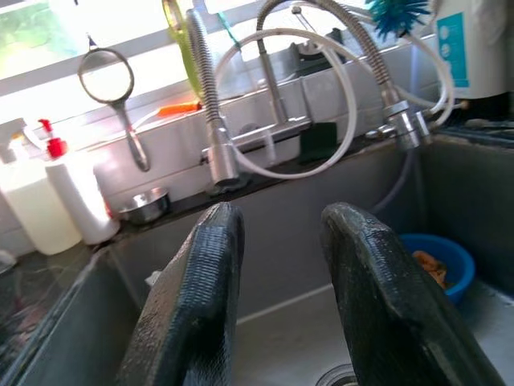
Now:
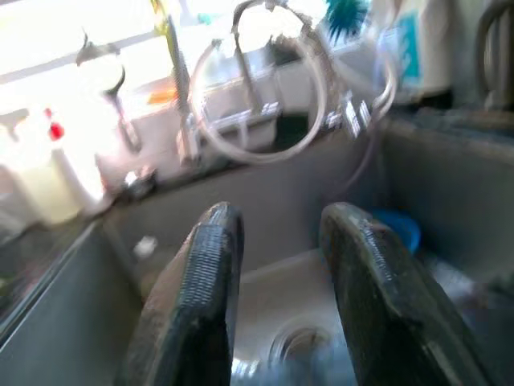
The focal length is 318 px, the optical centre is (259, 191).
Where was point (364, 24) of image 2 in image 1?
[415, 25]
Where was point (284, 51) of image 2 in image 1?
[310, 58]
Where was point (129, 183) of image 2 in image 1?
[137, 206]
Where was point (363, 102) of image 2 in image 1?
[419, 113]
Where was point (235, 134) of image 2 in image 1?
[257, 151]
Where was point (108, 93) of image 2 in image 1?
[115, 104]
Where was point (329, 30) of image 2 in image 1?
[375, 32]
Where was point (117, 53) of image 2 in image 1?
[126, 61]
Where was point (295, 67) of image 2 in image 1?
[324, 75]
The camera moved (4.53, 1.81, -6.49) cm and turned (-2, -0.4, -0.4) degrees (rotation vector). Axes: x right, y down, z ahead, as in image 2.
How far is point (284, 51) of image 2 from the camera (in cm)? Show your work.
In image 1: (310, 58)
Lens distortion: small
Corrected for the turn = (310, 58) rotated by (2, 0.4, 0.4) degrees = (314, 45)
Disparity in x = 314 - 284 = 30 px
Pixels from centre = 314 - 259 = 55 px
Depth = (focal length * move right - pixels from centre * move ahead) / disparity = (318 * 4.53 - 55 * (-6.49)) / 30 = (1440.54 - (-356.95)) / 30 = 1797.49 / 30 = 59.9 cm
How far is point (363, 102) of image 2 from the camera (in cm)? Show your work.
In image 1: (419, 113)
Lens distortion: small
Corrected for the turn = (419, 113) rotated by (2, 0.4, 0.4) degrees = (424, 102)
Disparity in x = 424 - 363 = 61 px
Pixels from centre = 424 - 259 = 165 px
Depth = (focal length * move right - pixels from centre * move ahead) / disparity = (318 * 4.53 - 165 * (-6.49)) / 61 = (1440.54 - (-1070.85)) / 61 = 2511.39 / 61 = 41.2 cm
